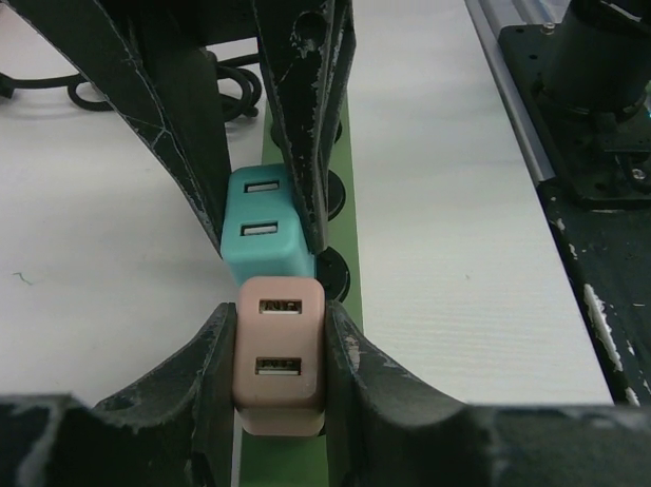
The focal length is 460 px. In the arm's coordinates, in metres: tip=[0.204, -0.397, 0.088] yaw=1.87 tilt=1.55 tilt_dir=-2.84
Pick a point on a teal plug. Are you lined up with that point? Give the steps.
Teal plug: pixel (263, 237)
Where the gripper would land if lowered straight down: (282, 311)
Offset right in the picture ≈ -0.003 m
Offset up in the picture ≈ 0.014 m
Picture right, in the arm's axes = (cos(yaw), sin(yaw)) = (cos(1.87), sin(1.87)) = (-0.295, 0.956)
Picture up, in the arm's axes = (-sin(yaw), cos(yaw)) = (-0.956, -0.295)
Move = offset right * picture right + offset up * picture up = -0.003 * (-0.295, 0.956) + 0.014 * (-0.956, -0.295) = (-0.012, -0.007) m
New position = tip + move = (0.204, -0.397) + (-0.012, -0.007) = (0.192, -0.404) m
Distance to move = sqrt((-0.012)^2 + (-0.007)^2) = 0.014 m
Lined up (within 0.02 m)? 0.014 < 0.02, so yes
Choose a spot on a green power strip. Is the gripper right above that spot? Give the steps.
Green power strip: pixel (282, 463)
Where the gripper would land if lowered straight down: (282, 311)
Offset right in the picture ≈ -0.005 m
Offset up in the picture ≈ -0.038 m
Picture right, in the arm's axes = (cos(yaw), sin(yaw)) = (cos(1.87), sin(1.87)) = (-0.295, 0.956)
Picture up, in the arm's axes = (-sin(yaw), cos(yaw)) = (-0.956, -0.295)
Move = offset right * picture right + offset up * picture up = -0.005 * (-0.295, 0.956) + (-0.038) * (-0.956, -0.295) = (0.038, 0.006) m
New position = tip + move = (0.204, -0.397) + (0.038, 0.006) = (0.242, -0.391) m
Distance to move = sqrt(0.038^2 + 0.006^2) = 0.038 m
Lined up (within 0.02 m)? 0.038 >= 0.02, so no
